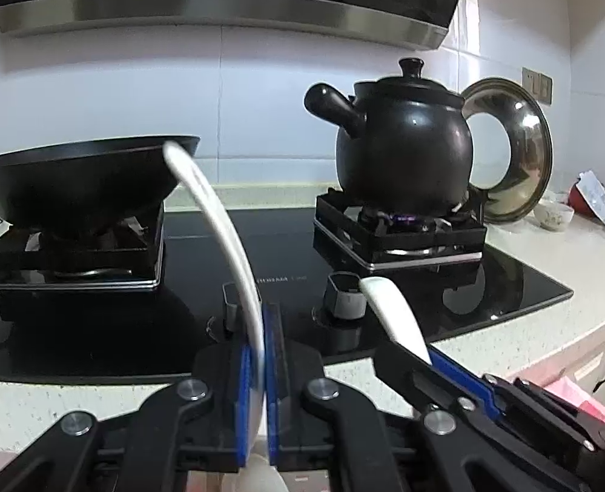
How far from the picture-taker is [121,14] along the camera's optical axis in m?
0.498

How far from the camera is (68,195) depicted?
30.5 centimetres

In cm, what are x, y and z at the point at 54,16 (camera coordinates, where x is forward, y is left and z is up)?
(44.9, 41.7, 39.6)

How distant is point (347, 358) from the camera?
0.306m

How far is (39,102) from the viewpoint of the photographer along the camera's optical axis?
56.0 centimetres

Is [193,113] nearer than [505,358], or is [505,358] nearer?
[505,358]

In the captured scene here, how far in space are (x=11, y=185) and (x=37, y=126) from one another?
1.390 ft

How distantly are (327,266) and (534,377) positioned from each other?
28.7cm

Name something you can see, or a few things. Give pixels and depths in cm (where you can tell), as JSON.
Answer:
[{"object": "steel lid", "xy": [516, 153], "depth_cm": 63.6}, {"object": "black wok", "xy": [77, 184], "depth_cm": 29.9}, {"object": "black clay pot", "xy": [404, 146], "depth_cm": 45.6}, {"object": "long white spoon", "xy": [223, 243]}, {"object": "black glass hob", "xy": [272, 263]}]

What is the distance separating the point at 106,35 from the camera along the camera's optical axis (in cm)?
56.4

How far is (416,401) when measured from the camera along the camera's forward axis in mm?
134

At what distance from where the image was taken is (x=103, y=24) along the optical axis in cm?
53.1

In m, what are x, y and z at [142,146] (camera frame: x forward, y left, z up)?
(0.505, 0.235, 0.148)

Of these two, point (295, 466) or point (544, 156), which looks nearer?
point (295, 466)

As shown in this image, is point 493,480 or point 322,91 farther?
point 322,91

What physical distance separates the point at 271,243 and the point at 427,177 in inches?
9.38

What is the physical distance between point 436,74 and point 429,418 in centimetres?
93.7

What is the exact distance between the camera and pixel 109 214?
35.4cm
